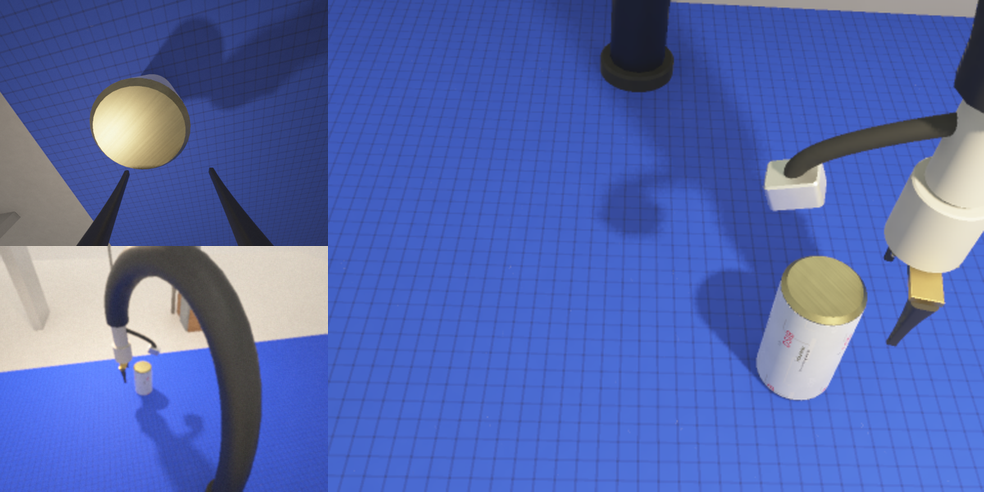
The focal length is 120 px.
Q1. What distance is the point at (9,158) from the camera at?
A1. 99 cm

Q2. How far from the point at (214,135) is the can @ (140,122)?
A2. 18 cm

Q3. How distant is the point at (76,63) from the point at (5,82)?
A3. 11 cm

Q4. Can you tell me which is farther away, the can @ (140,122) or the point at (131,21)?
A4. the point at (131,21)

